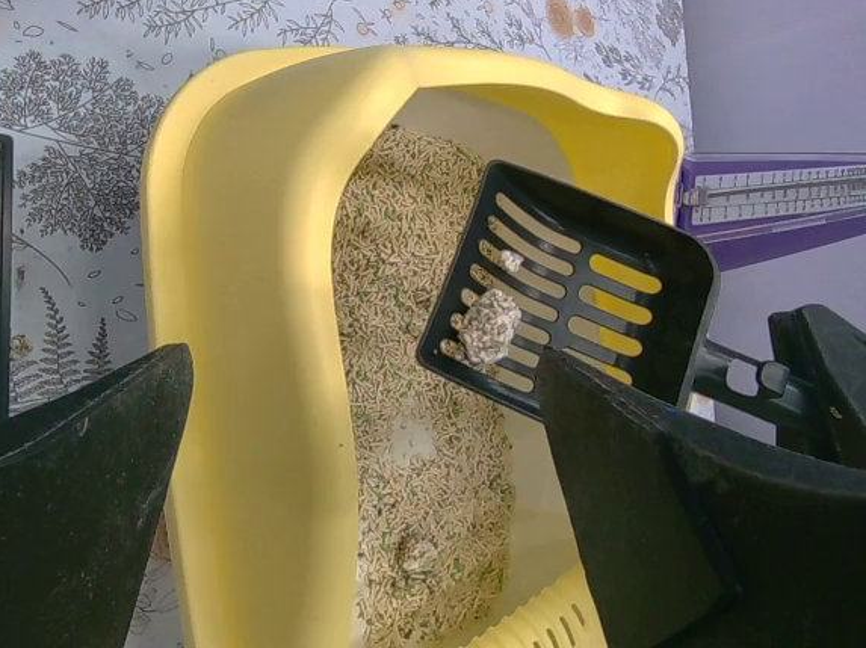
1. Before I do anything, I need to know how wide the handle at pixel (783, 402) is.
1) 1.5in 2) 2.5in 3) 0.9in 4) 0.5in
3) 0.9in
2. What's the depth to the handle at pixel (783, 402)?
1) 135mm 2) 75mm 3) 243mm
3) 243mm
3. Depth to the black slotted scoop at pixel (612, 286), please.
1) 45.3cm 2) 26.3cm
2) 26.3cm
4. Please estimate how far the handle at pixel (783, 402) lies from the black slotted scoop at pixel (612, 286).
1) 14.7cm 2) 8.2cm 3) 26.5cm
2) 8.2cm
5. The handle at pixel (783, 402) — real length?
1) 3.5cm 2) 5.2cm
2) 5.2cm
